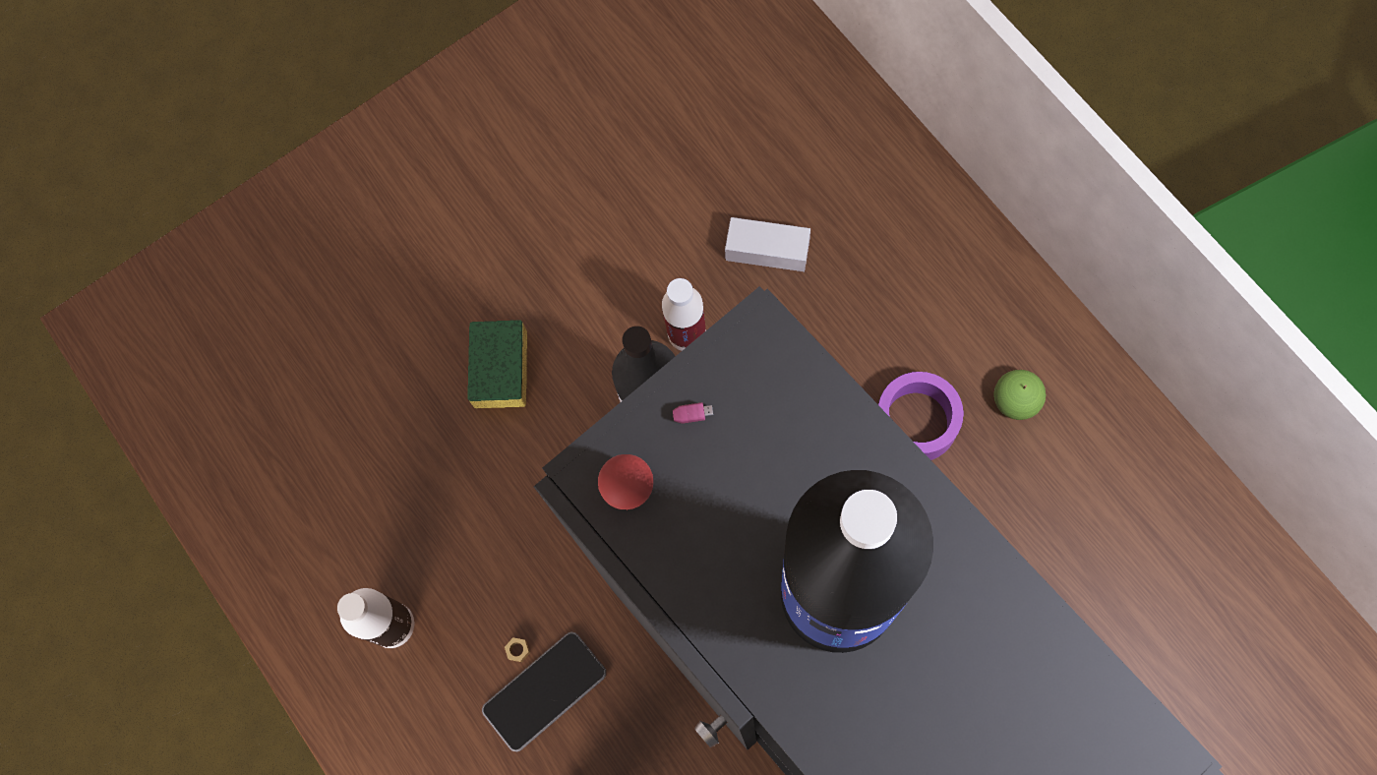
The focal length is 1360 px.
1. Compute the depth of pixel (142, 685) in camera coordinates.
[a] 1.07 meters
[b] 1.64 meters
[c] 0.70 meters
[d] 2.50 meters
d
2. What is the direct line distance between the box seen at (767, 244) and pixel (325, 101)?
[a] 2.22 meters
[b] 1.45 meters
b
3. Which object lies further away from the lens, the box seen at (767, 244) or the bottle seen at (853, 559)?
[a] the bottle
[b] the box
b
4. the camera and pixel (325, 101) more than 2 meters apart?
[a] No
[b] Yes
b
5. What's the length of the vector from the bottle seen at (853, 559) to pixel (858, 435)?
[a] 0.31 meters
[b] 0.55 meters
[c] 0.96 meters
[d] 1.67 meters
a
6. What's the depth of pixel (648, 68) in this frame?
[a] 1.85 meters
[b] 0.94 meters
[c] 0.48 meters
a
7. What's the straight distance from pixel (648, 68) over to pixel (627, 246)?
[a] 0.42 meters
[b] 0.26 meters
b
